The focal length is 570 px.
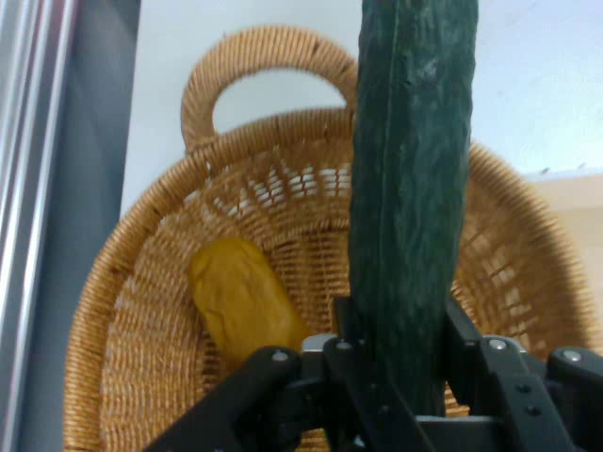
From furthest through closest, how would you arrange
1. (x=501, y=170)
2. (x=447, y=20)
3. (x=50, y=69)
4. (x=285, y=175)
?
(x=50, y=69) → (x=285, y=175) → (x=501, y=170) → (x=447, y=20)

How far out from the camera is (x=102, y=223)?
0.471 meters

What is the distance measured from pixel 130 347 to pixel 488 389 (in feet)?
0.845

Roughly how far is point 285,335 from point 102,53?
1.118 ft

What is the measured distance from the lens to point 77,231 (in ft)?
1.506

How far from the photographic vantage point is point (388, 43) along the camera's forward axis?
0.483 feet

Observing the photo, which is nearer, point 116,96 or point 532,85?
point 532,85

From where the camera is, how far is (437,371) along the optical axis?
15.9cm

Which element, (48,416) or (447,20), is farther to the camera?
(48,416)

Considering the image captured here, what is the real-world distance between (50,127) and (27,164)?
0.040 metres

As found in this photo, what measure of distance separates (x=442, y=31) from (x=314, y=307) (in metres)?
0.223

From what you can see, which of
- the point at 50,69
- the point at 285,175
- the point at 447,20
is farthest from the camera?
the point at 50,69

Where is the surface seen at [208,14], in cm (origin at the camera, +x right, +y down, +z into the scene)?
(-7.6, -17.1, 46.5)

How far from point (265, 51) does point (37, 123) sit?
256 millimetres

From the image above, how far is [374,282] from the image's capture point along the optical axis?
0.154 m

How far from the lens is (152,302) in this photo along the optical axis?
341mm

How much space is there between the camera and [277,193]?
34.8 cm

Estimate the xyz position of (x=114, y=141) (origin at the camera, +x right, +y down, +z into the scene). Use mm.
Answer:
(-161, -72, 493)

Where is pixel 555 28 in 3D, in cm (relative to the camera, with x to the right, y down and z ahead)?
(17.2, -13.4, 39.1)

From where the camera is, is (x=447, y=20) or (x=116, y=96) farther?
(x=116, y=96)

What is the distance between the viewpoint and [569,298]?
0.851ft

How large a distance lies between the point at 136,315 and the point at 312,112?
156 mm

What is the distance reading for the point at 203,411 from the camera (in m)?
0.110
